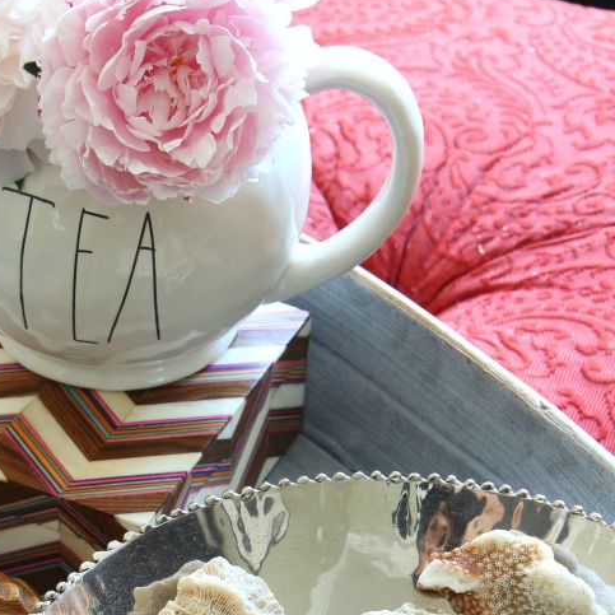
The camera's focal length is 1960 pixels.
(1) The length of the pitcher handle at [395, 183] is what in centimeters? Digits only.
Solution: 9.1
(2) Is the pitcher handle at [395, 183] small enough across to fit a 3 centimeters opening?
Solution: no
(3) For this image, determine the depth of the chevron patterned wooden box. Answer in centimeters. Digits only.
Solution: 82.1
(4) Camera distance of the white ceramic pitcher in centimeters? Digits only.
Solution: 75.9
